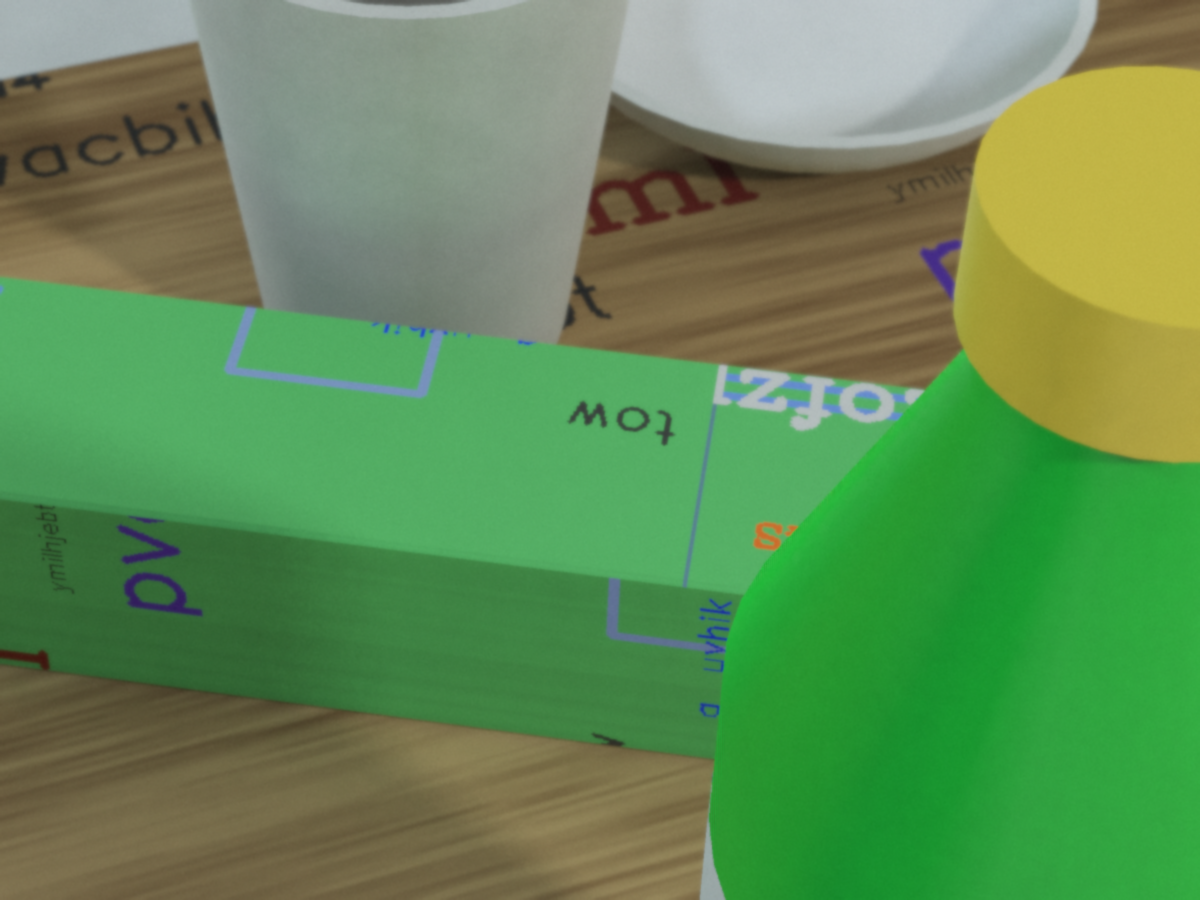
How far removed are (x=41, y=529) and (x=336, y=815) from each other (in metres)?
0.058

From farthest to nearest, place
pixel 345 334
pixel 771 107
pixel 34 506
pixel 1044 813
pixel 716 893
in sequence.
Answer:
pixel 771 107, pixel 345 334, pixel 34 506, pixel 716 893, pixel 1044 813

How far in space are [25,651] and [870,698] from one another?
0.216 metres

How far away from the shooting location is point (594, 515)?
38.8 centimetres

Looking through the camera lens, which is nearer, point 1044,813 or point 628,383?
point 1044,813

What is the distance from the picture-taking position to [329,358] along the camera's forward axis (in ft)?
1.341

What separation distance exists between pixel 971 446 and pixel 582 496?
0.587 feet

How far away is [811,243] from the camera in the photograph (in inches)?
19.23

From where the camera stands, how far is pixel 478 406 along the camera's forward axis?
40.2cm

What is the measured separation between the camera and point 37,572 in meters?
0.397

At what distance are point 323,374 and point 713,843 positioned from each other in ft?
0.553

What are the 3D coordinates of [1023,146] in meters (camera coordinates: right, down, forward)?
(0.031, -0.022, 0.206)

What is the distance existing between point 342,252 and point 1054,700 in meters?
0.231

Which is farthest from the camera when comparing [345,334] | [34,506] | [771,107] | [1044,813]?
[771,107]

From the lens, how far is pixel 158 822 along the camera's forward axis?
0.394 meters

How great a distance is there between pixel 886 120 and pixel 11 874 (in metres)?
0.216

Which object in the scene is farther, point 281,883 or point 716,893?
point 281,883

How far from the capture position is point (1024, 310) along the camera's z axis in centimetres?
19.9

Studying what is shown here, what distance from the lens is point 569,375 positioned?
1.337ft

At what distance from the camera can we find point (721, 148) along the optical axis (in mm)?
477

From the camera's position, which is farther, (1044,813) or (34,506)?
(34,506)

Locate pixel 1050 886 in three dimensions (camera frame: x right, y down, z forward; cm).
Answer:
(3.6, 3.4, 21.9)

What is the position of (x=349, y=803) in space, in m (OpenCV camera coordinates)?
(-0.036, 0.051, 0.398)
